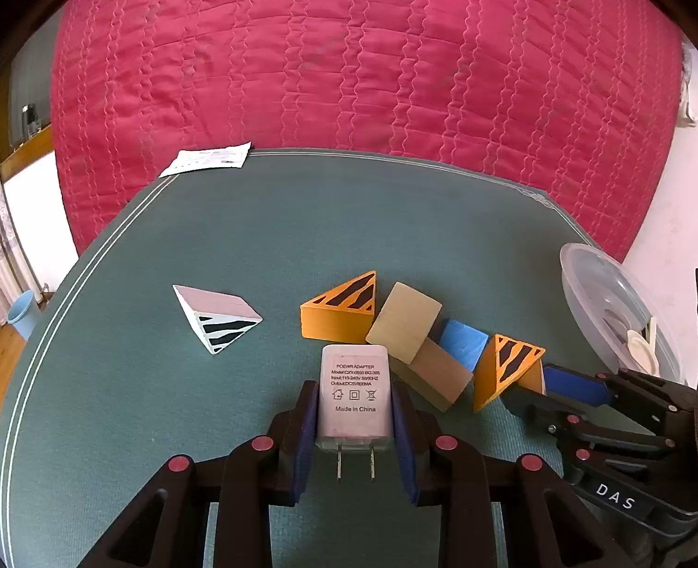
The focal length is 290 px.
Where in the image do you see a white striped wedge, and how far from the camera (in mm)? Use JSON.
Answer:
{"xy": [217, 317], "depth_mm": 147}

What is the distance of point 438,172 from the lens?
18.19 inches

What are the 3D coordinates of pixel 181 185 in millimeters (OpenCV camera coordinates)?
(-242, -149, 348)

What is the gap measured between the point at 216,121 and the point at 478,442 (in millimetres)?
590

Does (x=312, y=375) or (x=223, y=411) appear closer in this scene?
(x=223, y=411)

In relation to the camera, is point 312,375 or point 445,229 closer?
point 312,375

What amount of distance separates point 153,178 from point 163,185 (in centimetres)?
19.6

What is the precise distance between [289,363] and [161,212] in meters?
0.269

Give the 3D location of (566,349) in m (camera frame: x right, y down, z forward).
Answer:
(0.188, 0.051, 0.191)

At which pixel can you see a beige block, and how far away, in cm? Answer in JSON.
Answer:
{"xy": [404, 322], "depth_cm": 15.7}

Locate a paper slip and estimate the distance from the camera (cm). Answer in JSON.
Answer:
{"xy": [206, 158], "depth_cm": 41.2}

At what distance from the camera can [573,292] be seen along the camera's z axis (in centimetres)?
20.0

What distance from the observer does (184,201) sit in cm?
30.8

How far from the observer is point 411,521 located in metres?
0.099

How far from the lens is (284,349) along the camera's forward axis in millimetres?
169

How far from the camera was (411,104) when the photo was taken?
17.39 inches

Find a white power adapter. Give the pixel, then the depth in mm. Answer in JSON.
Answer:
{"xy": [354, 396], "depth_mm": 105}

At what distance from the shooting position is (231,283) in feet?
0.682

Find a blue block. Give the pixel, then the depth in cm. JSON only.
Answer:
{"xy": [464, 342], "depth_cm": 16.9}

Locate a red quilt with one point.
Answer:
(355, 65)

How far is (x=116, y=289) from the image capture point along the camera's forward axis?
19.0 cm

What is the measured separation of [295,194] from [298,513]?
12.44 inches

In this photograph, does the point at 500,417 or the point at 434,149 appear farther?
the point at 434,149
